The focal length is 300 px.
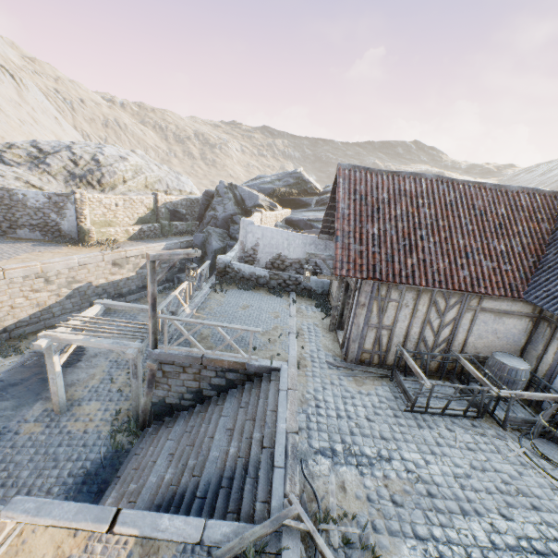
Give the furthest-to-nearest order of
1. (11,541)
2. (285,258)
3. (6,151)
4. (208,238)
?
1. (6,151)
2. (208,238)
3. (285,258)
4. (11,541)

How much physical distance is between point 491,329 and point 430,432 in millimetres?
3905

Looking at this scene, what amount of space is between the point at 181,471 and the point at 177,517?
2.67m

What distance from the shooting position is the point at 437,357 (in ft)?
29.9

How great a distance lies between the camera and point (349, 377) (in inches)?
344

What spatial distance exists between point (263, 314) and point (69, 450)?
300 inches

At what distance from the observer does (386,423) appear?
7.13m

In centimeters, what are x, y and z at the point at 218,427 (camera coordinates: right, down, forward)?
(-160, 393, 778)

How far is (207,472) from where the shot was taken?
6.56 meters

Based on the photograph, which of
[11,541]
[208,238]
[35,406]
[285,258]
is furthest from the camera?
[208,238]

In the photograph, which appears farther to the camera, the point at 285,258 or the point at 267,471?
the point at 285,258

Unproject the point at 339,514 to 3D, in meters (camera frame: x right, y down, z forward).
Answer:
(1.04, 4.03, 4.98)

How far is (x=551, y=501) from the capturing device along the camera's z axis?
5.65 meters

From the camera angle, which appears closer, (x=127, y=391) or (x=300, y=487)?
(x=300, y=487)

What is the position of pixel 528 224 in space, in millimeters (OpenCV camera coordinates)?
(8036, -1735, 9455)

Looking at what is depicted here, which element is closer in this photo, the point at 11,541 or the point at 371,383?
the point at 11,541

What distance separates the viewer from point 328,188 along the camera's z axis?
31.5m

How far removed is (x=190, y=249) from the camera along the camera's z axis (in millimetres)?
8857

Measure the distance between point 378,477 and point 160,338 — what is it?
709 centimetres

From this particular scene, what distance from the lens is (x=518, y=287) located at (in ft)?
27.4

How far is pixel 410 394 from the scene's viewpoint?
7691 mm

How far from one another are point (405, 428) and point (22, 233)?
23145 mm

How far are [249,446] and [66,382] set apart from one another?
935 cm
